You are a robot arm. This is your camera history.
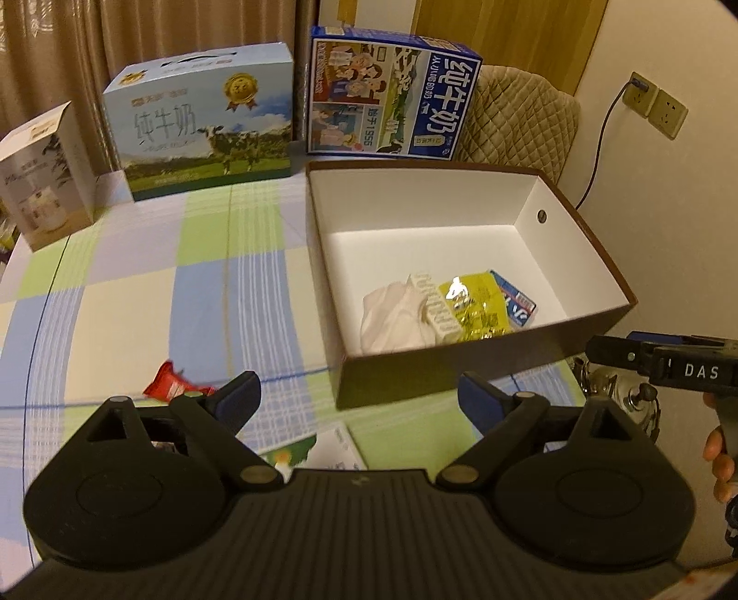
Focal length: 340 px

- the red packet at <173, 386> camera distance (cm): 28.7
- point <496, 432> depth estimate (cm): 7.6
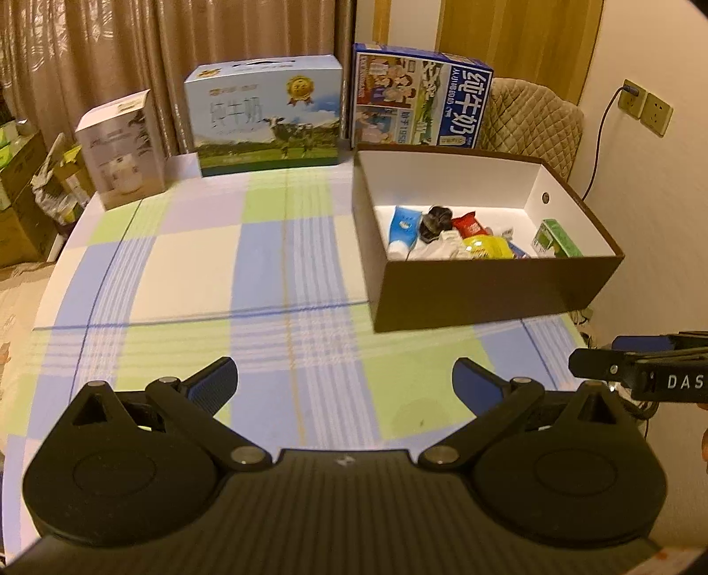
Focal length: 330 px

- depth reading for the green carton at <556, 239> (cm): 43.2
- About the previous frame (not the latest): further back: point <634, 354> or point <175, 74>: point <175, 74>
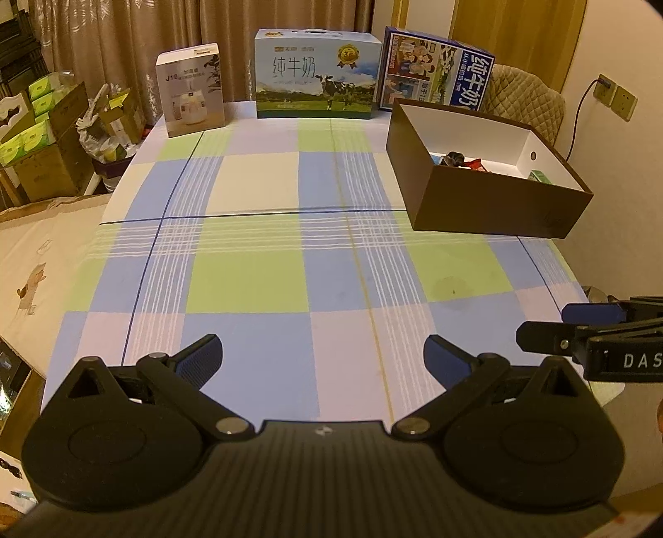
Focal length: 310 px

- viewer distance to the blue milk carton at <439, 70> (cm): 62.1
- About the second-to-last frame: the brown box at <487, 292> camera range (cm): 33.9
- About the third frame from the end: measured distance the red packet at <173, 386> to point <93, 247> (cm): 29.1
